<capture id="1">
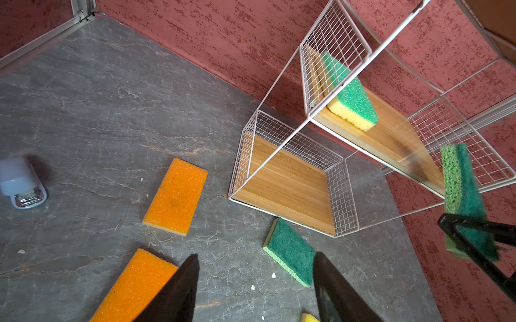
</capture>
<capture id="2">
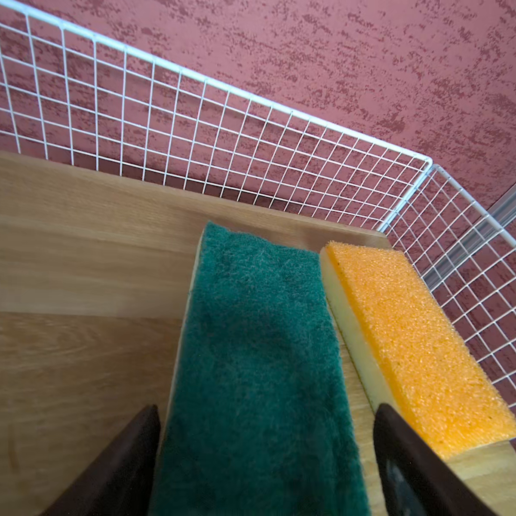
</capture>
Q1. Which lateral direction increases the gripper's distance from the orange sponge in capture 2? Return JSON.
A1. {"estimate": "left"}

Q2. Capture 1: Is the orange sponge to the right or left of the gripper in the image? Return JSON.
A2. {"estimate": "left"}

